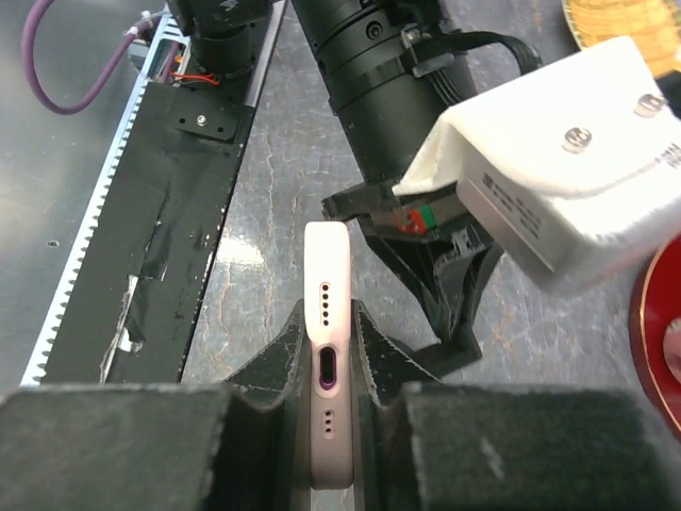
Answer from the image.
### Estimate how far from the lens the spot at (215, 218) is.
419 millimetres

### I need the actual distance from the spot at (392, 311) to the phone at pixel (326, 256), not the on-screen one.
327 millimetres

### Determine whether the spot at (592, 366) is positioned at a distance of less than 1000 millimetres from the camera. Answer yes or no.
Yes

